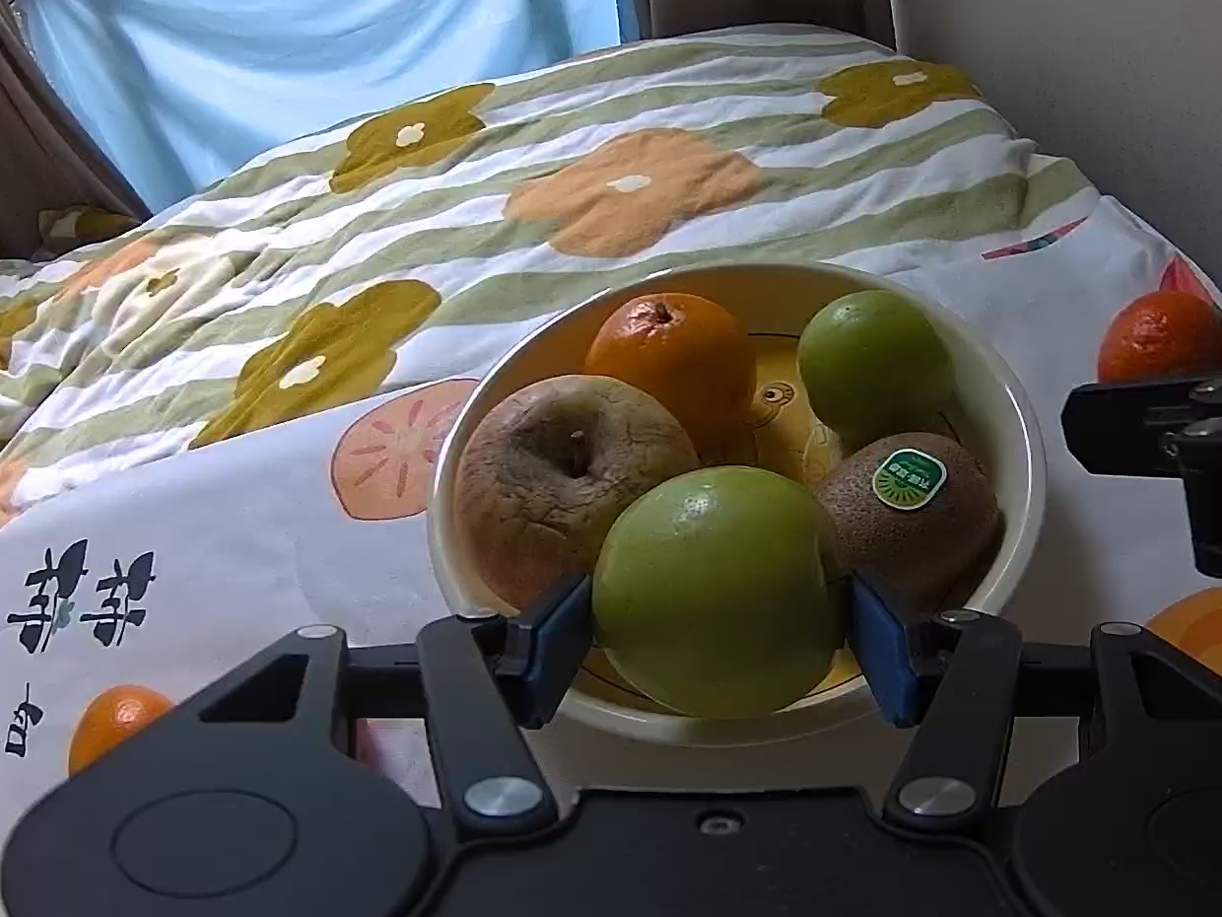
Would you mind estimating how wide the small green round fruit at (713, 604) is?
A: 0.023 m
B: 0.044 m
B
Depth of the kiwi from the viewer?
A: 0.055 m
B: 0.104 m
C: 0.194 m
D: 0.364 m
C
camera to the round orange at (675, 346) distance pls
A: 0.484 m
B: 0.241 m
B
